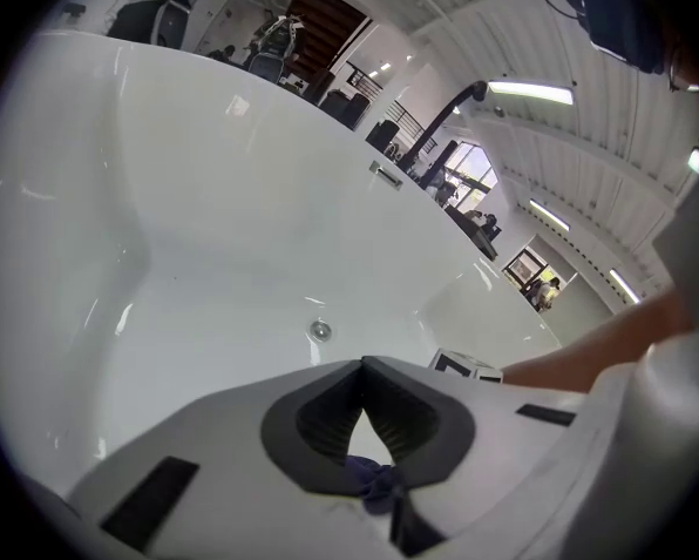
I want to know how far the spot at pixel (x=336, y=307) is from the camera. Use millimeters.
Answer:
596
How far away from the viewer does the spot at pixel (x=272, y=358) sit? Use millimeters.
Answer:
393
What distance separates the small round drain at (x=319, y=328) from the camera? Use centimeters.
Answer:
51.9
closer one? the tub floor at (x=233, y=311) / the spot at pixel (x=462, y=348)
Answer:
tub floor at (x=233, y=311)
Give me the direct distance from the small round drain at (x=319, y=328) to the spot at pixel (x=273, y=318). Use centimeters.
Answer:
13.8
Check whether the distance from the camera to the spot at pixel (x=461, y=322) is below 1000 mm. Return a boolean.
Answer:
True
